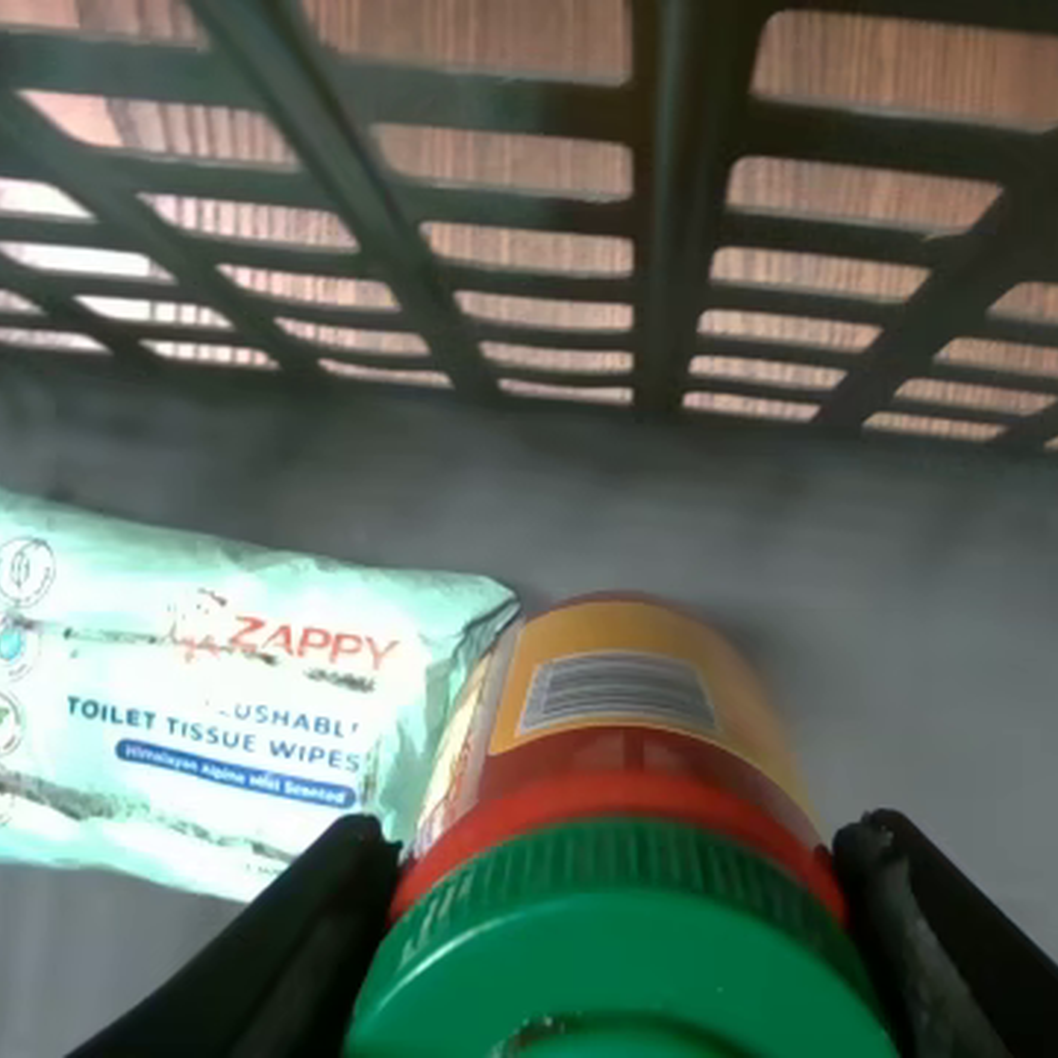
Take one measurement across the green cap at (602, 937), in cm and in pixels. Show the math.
Real size ≈ 3.1 cm
Opposite edges: (389, 937), (844, 937)
Size in pixels = 844 − 389 = 455 px
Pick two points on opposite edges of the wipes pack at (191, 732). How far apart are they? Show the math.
Real size ≈ 6.9 cm
Opposite edges: (162, 882), (230, 542)
Size in pixels = √((230 − 162)² + (882 − 542)²) = 347 px
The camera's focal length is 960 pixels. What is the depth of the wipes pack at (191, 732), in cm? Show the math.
Depth = focal length × real size ÷ size in pixels = 960 × 6.9 ÷ 347 = 19.1 cm
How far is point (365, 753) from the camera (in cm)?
18.3
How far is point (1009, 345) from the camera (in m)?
0.13
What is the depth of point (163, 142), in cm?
9.8
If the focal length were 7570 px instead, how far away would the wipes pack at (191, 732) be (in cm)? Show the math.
Depth = focal length × real size ÷ size in pixels = 7570 × 6.9 ÷ 347 = 150.5 cm
